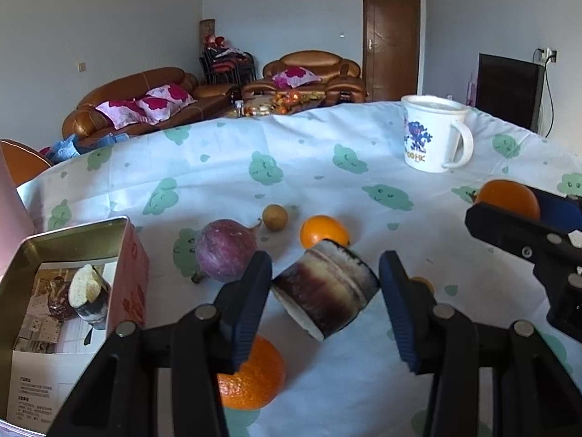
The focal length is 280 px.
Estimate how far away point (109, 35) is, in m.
1.98
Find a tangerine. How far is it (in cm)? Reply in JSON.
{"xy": [316, 228], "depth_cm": 22.8}
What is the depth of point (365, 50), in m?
3.86
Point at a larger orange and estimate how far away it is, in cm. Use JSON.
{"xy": [510, 195], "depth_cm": 11.9}
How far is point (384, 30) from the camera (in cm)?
370.6
